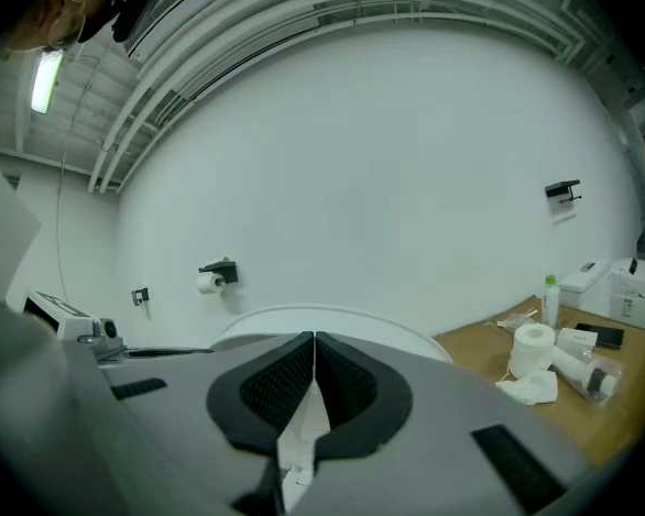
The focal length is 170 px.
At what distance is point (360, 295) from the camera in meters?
0.60

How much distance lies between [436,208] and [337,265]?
0.43 metres

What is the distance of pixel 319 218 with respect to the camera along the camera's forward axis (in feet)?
2.07

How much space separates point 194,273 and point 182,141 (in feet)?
3.57

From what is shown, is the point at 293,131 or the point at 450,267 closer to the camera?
the point at 450,267

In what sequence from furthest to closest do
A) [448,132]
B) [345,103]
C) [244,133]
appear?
[244,133] → [345,103] → [448,132]

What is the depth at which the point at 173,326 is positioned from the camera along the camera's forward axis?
2.885 feet

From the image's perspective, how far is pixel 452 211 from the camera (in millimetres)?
512

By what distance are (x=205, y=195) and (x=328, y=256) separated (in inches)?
31.19

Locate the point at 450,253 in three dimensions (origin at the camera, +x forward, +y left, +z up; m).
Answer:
(0.518, -0.462, 0.012)

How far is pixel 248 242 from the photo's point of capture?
709mm

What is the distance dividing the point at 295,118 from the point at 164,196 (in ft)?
3.69

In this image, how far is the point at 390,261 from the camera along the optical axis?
22.49 inches

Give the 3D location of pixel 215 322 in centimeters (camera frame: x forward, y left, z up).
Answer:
(77.1, 57.7, -35.9)

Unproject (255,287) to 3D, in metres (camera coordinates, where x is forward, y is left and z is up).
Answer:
(0.701, 0.295, -0.135)

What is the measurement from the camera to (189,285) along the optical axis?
81.6 centimetres

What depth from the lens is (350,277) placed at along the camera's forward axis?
0.60m

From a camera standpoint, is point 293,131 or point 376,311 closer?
point 376,311

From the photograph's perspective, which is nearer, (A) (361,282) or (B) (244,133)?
(A) (361,282)

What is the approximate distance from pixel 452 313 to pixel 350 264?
1.409ft

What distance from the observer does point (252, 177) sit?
705 mm

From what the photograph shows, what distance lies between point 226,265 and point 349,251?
54.7 centimetres

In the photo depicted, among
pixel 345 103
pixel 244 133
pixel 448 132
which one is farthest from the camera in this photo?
pixel 244 133
